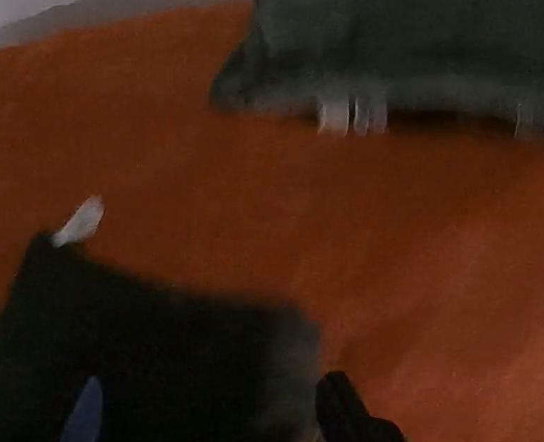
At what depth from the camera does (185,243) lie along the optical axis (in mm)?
387

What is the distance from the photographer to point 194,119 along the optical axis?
0.496m

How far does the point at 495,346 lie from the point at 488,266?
0.066 metres

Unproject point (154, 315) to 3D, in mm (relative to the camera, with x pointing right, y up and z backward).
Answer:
(-93, -76, -331)

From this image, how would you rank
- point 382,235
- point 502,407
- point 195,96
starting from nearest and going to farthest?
point 502,407, point 382,235, point 195,96

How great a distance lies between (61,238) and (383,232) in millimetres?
316

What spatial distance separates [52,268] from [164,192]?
138 millimetres

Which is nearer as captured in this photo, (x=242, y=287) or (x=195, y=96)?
(x=242, y=287)

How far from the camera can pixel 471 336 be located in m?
0.295

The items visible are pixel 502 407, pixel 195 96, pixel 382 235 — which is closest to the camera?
pixel 502 407

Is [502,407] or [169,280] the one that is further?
[169,280]

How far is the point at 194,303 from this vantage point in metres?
0.331

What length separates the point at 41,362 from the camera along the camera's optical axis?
0.320 meters

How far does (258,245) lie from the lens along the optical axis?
0.371 meters

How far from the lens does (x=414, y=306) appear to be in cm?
31.9

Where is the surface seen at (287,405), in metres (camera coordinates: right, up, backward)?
(0.013, -0.122, -0.270)

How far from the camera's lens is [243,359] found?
11.52 inches

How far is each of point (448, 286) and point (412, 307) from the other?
3.5cm

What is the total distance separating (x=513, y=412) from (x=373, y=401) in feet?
0.357

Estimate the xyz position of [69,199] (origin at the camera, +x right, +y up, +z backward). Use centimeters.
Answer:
(-23.3, 2.8, -46.5)

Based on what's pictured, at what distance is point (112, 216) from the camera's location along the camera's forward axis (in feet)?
1.404

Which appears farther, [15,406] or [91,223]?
[91,223]

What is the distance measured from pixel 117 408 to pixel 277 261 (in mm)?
174
